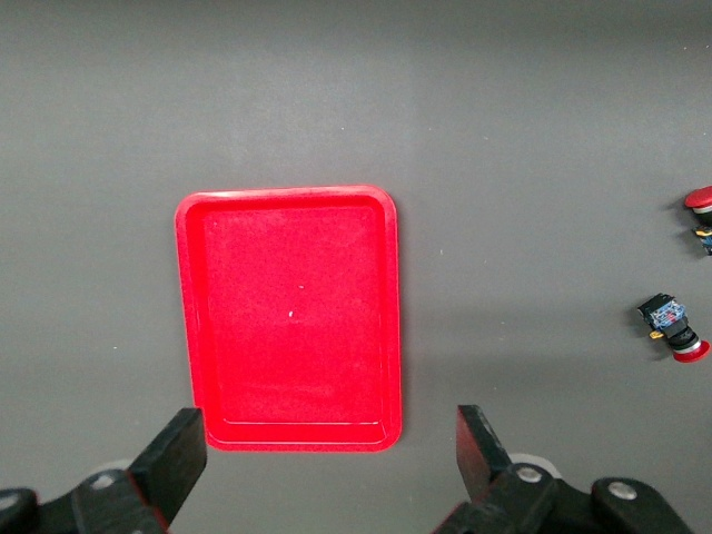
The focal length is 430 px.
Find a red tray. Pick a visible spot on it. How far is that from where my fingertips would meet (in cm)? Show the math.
Where the fingertips would meet: pixel (332, 434), depth ≈ 16.4 cm
Red tray: pixel (290, 269), depth ≈ 54.0 cm
Forward = object depth - fingertip depth = 54.0 - 16.4 = 37.6 cm
Right of the fingertips ≈ -7.5 cm
Down from the fingertips ≈ -6.5 cm
Distance = sqrt(forward^2 + right^2 + down^2) = sqrt(37.6^2 + (-7.5)^2 + (-6.5)^2) = 38.9 cm
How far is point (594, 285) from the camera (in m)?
0.52
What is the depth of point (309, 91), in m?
0.50
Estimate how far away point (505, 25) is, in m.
0.48
